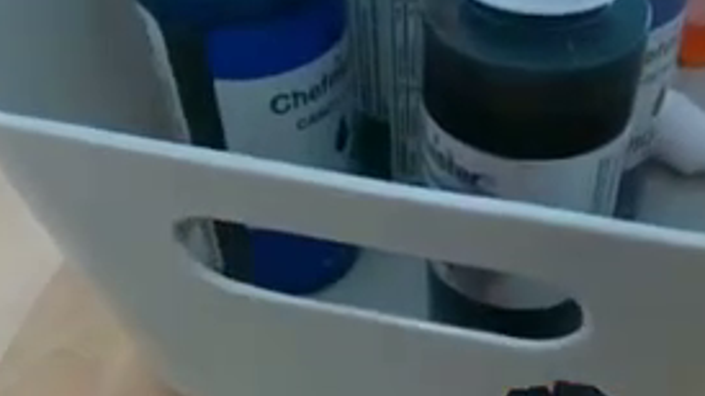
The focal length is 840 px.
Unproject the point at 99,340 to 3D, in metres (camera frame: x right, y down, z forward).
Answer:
(-0.054, 0.031, 0.188)

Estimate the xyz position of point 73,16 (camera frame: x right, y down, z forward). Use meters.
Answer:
(-0.051, -0.033, 0.167)

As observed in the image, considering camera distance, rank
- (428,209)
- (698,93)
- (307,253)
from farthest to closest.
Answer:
(698,93) > (307,253) > (428,209)

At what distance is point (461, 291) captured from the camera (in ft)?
0.483

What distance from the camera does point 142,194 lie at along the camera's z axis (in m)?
0.125

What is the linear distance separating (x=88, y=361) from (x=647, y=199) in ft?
0.441

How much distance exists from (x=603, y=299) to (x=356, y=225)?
0.036m

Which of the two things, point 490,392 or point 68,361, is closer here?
point 490,392

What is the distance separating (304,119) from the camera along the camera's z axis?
16.3cm

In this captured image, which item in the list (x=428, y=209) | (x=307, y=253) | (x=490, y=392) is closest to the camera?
(x=428, y=209)

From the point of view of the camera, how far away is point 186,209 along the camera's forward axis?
0.125 metres

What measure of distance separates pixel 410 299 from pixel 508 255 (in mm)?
77

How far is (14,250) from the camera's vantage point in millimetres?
208

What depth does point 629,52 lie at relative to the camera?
12.3 centimetres

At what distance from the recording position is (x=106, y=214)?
0.431 feet

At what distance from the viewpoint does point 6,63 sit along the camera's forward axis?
15.1 centimetres

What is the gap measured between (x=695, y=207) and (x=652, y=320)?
9.8 cm

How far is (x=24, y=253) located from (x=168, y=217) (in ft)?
0.309

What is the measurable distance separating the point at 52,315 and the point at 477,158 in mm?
109

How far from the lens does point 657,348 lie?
0.117 meters

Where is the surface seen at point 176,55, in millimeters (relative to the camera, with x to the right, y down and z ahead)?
(-30, -25, 154)
